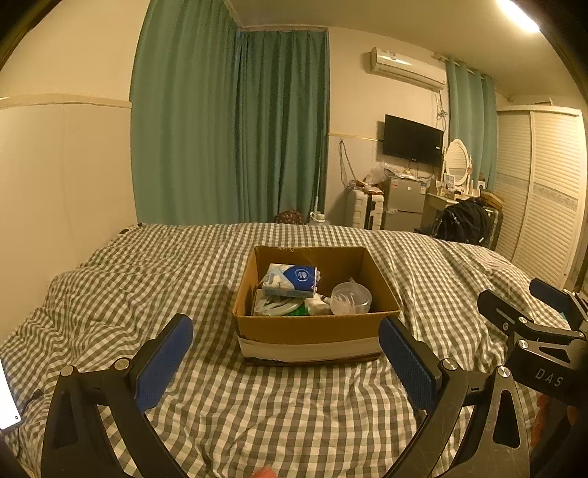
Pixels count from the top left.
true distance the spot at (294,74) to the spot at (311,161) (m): 0.99
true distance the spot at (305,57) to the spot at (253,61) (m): 0.56
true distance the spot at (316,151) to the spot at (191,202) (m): 1.47
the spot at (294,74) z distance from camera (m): 1.82
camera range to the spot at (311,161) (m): 2.22
